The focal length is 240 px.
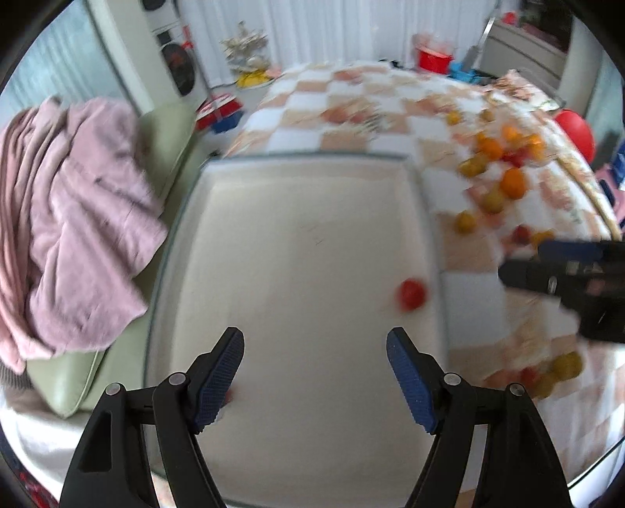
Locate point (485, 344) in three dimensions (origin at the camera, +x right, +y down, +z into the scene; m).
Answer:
(0.143, 0.065, 0.157)

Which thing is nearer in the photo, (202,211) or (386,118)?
(202,211)

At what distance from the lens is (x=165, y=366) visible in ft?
0.518

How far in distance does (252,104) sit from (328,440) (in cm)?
191.5

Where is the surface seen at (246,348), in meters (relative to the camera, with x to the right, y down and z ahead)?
(-0.052, 0.062, 0.170)

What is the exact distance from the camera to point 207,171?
0.224 m

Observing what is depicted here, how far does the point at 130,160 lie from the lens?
1.100 ft

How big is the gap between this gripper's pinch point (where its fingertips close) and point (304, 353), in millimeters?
46

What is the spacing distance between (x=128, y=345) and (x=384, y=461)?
0.620 metres

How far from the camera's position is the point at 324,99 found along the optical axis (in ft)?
1.092

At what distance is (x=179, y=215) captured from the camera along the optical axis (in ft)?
0.628

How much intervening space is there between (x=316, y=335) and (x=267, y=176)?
16.7cm

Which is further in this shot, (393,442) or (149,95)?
(149,95)

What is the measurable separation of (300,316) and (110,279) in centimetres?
40.8

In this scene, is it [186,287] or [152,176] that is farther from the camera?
[152,176]

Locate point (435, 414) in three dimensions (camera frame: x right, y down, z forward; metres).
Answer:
(0.039, 0.048, 0.060)

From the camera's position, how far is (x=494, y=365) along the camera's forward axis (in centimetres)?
14.8

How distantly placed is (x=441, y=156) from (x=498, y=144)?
0.318ft

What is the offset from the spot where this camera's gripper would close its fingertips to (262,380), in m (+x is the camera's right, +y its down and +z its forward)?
(-0.038, 0.048, 0.029)

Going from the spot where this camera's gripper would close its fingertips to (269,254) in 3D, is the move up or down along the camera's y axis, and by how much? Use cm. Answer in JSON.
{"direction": "up", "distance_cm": 4.5}

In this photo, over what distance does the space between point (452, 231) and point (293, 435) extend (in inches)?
8.84

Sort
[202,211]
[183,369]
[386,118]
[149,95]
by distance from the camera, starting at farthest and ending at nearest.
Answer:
[149,95] > [386,118] > [202,211] > [183,369]

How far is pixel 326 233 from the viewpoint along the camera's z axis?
20.8 centimetres

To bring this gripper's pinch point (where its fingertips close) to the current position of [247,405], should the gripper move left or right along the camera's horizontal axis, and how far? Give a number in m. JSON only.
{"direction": "left", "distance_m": 0.049}

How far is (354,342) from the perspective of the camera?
0.168 metres

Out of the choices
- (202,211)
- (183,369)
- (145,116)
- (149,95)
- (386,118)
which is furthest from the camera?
(149,95)

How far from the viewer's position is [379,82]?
0.362 metres
